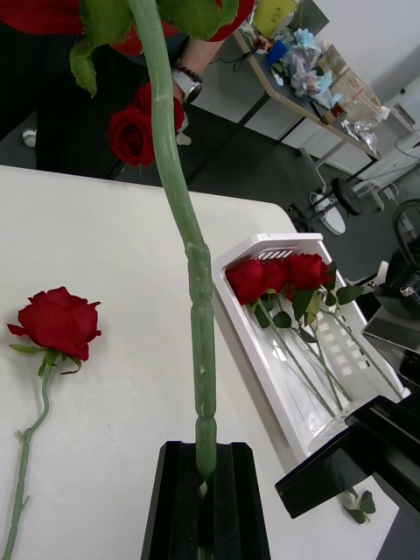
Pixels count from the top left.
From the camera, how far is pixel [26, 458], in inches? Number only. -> 12.7
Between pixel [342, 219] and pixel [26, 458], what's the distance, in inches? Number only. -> 148.6
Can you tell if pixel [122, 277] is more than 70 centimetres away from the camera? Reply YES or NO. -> NO
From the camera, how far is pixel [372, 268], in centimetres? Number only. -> 356.8
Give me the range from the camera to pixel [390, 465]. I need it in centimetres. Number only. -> 18.2
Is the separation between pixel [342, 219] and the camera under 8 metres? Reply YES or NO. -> YES
